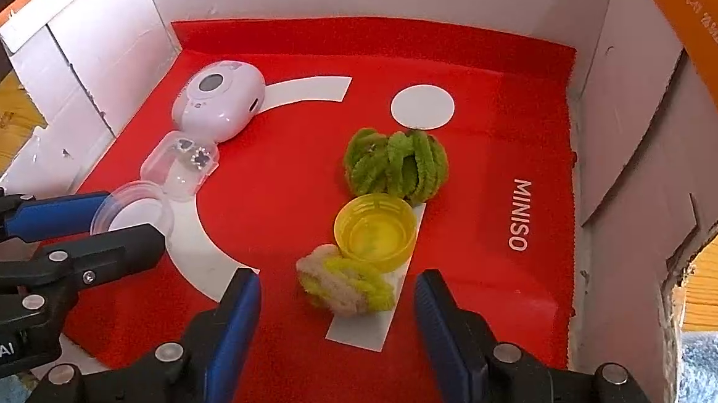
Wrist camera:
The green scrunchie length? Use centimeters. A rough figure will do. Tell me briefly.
I'd say 4 cm.
